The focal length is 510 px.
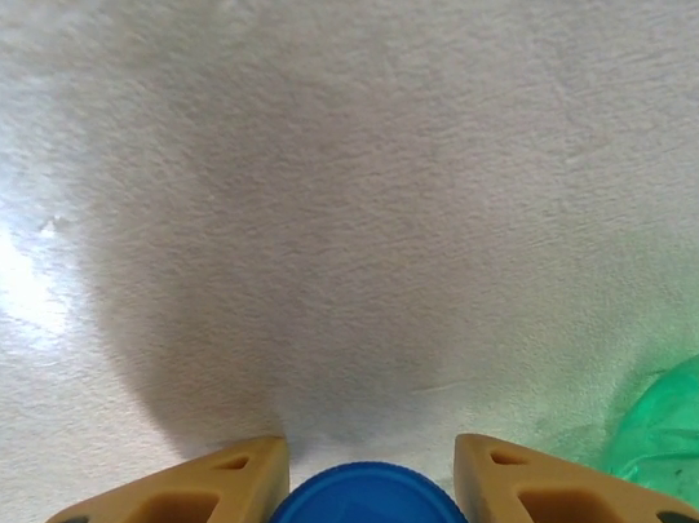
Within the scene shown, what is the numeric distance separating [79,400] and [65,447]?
0.46 inches

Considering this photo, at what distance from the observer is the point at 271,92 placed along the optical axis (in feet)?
0.171

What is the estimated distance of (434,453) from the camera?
0.345 feet

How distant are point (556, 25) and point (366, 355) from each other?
52 millimetres

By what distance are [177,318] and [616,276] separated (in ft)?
0.228

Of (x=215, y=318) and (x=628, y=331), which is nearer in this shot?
(x=215, y=318)

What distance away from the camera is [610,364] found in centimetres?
10.0

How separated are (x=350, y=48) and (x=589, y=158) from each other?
36 mm

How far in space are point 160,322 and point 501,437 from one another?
0.077 metres

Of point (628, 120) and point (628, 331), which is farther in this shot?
point (628, 331)

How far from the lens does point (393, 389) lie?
0.088m

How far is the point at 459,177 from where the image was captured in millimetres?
63

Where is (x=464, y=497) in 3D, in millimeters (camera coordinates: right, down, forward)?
(19, 40, 83)

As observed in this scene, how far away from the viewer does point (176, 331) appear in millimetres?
69

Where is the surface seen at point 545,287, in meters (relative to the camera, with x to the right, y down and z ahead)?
(0.032, 0.004, 0.080)

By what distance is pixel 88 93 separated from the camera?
0.159 feet

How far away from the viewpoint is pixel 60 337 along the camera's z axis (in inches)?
2.57

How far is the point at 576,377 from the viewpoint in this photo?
10.0 cm

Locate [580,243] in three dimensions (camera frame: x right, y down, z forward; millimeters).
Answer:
(35, -3, 76)

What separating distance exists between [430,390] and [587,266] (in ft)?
0.113

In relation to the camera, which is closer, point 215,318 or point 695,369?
point 215,318
